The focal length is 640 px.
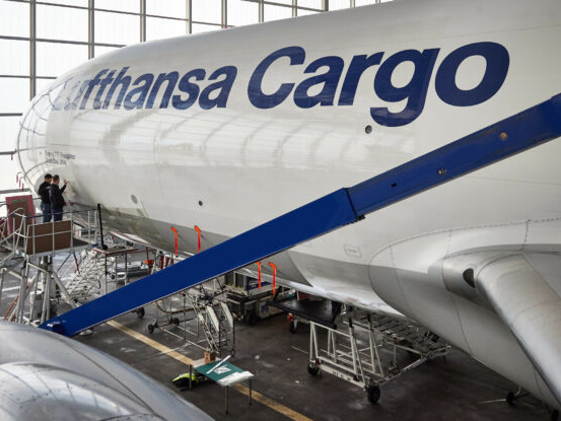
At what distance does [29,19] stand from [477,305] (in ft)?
97.2

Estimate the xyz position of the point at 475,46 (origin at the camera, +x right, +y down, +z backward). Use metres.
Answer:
(2.34, -1.98, -7.96)

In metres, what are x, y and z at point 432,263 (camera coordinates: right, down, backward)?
(1.90, 0.66, -8.25)

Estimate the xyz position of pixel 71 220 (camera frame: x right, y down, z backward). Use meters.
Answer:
(-5.54, 0.27, -16.73)

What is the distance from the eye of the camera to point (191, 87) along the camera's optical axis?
1186cm

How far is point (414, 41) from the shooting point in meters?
8.56

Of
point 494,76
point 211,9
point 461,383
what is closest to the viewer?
point 494,76

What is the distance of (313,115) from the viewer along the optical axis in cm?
935

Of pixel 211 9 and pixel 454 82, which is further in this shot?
pixel 211 9

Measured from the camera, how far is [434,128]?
316 inches

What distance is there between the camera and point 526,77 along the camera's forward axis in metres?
7.47

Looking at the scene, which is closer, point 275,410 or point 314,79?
point 314,79

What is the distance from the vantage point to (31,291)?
19.3 metres

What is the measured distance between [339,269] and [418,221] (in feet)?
5.77

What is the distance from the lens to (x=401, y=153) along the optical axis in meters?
8.33

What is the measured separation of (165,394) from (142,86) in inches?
362

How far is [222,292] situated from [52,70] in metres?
19.5

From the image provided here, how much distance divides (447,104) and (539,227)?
178 cm

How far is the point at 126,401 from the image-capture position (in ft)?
14.3

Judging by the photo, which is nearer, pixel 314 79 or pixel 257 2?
pixel 314 79

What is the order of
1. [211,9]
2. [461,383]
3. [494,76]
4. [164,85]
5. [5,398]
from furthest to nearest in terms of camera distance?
[211,9] > [461,383] > [164,85] > [494,76] > [5,398]

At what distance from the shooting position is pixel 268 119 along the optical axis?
1003cm

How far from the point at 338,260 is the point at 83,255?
2202cm
